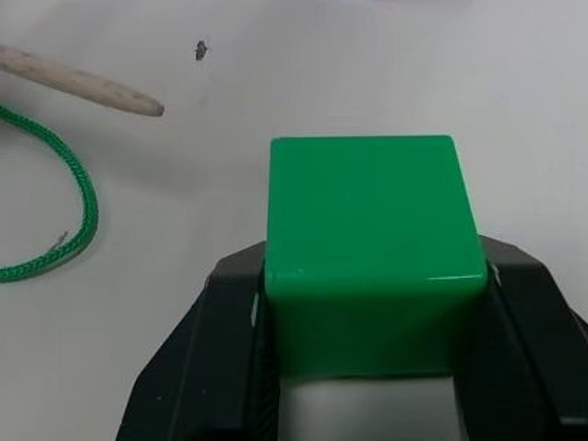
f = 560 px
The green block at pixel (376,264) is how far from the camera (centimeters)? 7.3 centimeters.
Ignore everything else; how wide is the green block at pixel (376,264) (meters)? The green block at pixel (376,264): about 0.029 meters.
